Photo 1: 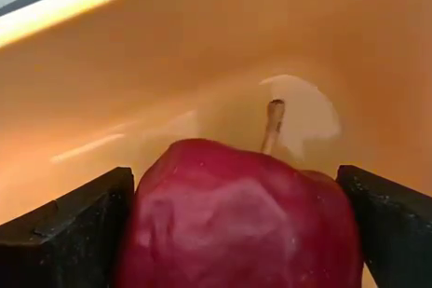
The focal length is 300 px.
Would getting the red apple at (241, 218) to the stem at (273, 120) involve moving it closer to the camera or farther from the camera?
farther
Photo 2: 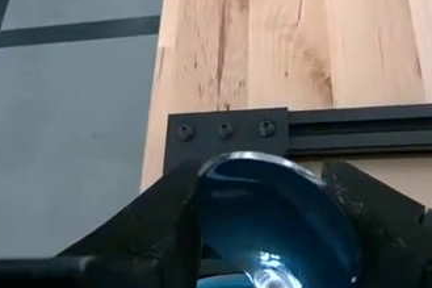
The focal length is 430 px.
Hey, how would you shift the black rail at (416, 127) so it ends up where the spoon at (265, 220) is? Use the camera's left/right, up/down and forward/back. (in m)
0.080 to the left, then 0.012 down, then 0.108 back
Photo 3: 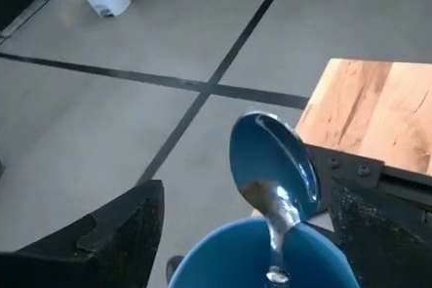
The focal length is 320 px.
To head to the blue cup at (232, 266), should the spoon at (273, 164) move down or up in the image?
down
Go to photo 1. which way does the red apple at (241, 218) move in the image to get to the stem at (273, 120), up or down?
up
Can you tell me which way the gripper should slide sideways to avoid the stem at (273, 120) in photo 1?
left
